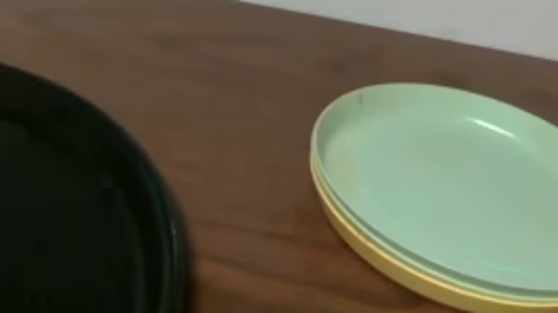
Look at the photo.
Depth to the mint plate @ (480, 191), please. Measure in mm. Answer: 420
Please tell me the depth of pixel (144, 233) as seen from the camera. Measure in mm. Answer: 340
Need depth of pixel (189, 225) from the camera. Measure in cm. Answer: 36.4
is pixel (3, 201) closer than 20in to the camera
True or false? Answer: true
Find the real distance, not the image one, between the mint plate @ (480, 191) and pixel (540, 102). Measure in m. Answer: 0.158
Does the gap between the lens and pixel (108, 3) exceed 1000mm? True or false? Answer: false
